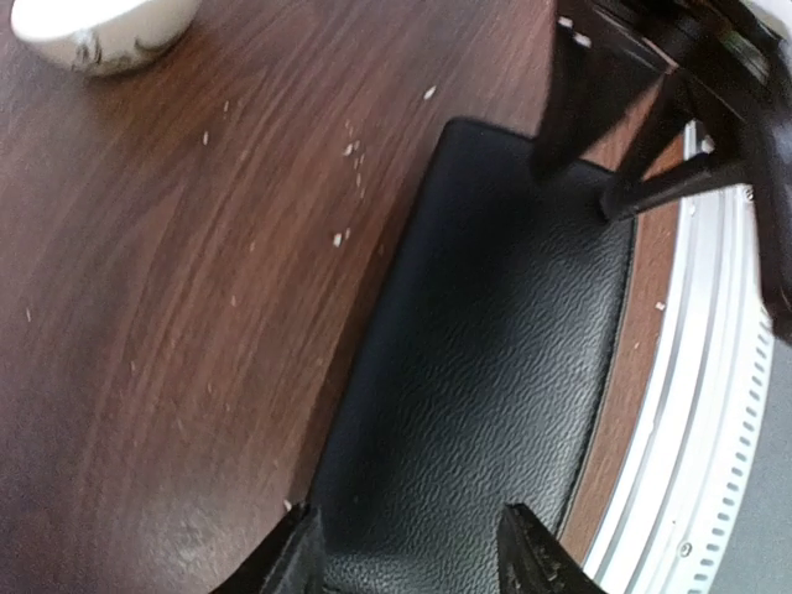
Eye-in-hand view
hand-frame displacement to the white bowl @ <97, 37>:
14 centimetres to the left; 15 centimetres up; 10 centimetres forward
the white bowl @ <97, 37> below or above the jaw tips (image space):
above
